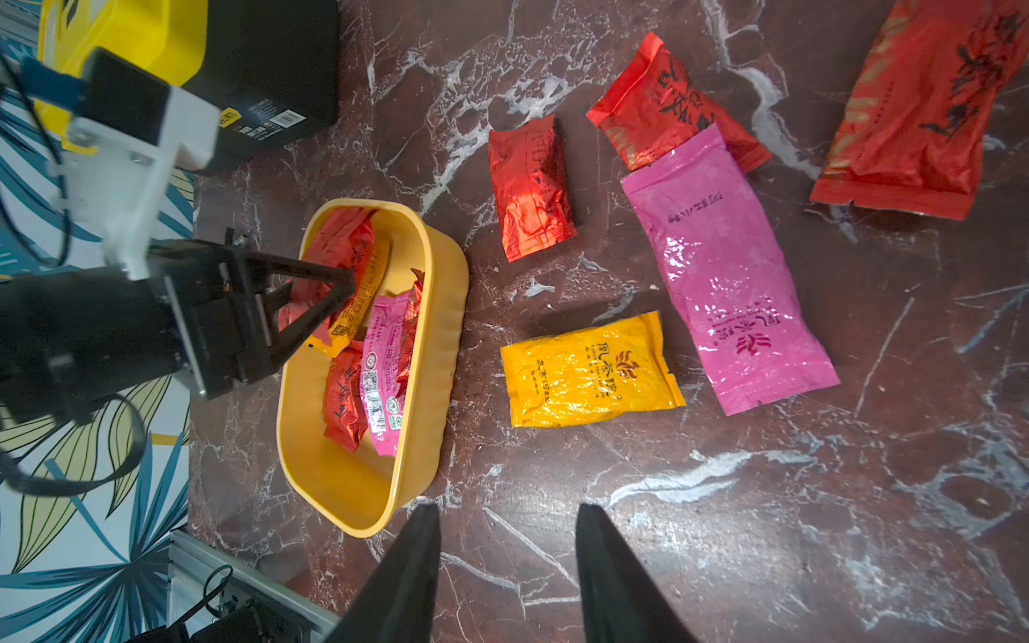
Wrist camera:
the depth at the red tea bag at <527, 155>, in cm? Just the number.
25.8
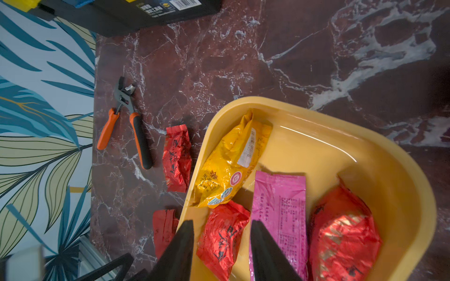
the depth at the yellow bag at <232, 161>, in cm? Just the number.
15.1
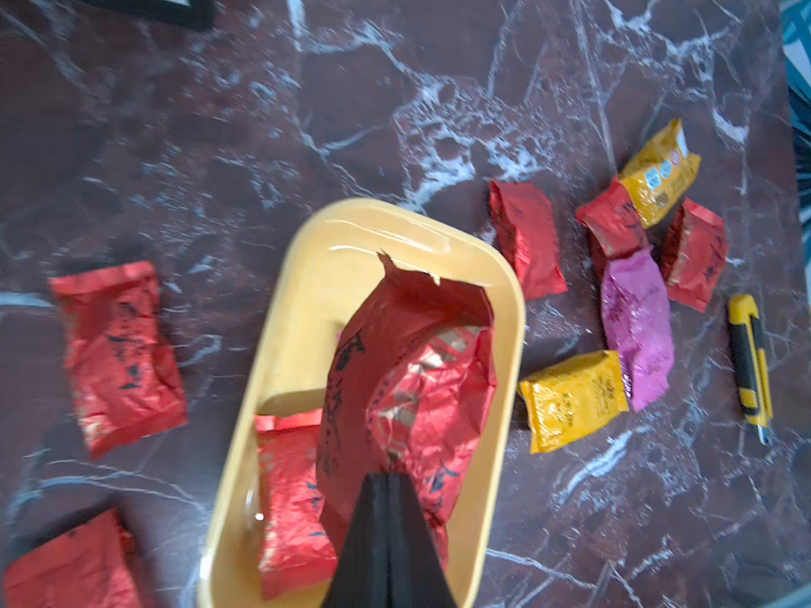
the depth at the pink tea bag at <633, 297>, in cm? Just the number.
32.2
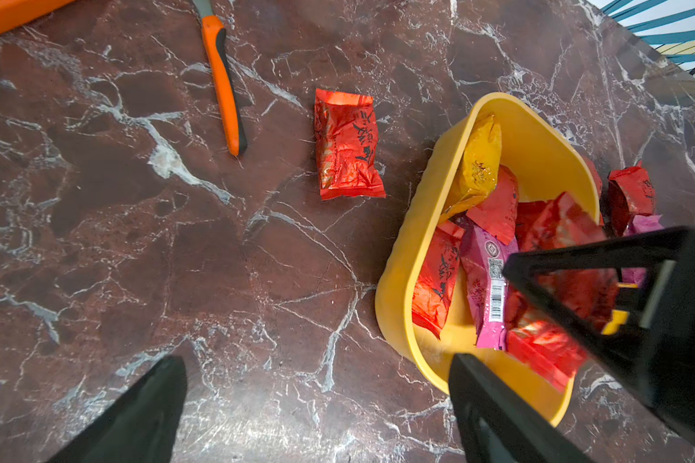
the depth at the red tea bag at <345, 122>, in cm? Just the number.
25.3
